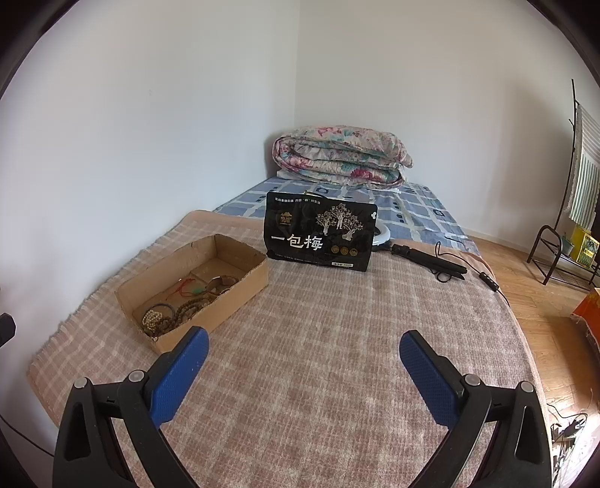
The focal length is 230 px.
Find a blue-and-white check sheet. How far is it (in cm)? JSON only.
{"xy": [413, 214], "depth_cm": 88.7}
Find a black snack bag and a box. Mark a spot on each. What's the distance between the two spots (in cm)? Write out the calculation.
Black snack bag: pixel (313, 229), depth ≈ 48.6 cm
Box: pixel (217, 255), depth ≈ 50.8 cm
Offset across the image ≈ 22.5 cm
Depth offset = 50.8 - 48.6 = 2.2 cm
Straight-line distance = √(offset across the image² + depth offset²) = √(22.5² + 2.2²) = 22.6 cm
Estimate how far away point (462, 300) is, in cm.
41.6
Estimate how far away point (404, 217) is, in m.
0.85
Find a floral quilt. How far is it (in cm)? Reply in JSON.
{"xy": [342, 155], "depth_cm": 110.6}
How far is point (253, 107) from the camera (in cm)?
91.5
